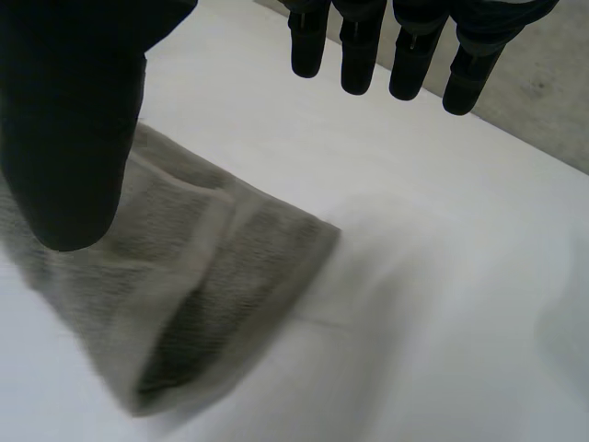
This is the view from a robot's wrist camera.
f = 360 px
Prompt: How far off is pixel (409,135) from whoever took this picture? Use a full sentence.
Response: The distance from the camera to pixel (409,135) is 18.4 inches.

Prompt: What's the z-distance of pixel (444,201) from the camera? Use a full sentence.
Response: Judging by eye, pixel (444,201) is 14.4 inches from the camera.

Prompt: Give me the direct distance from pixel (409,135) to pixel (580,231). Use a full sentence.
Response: Taking depth into account, pixel (409,135) and pixel (580,231) are 8.5 inches apart.

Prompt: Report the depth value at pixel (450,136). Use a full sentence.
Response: Looking through the camera, pixel (450,136) is about 19.6 inches away.

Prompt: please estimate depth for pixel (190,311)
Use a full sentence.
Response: From the lens, pixel (190,311) is about 8.5 inches away.

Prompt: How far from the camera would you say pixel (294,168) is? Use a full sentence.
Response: The estimated depth of pixel (294,168) from the camera is 13.9 inches.

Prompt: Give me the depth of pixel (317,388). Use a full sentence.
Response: Pixel (317,388) is at a depth of 7.8 inches.

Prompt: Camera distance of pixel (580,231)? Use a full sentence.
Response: The camera is separated from pixel (580,231) by 15.1 inches.

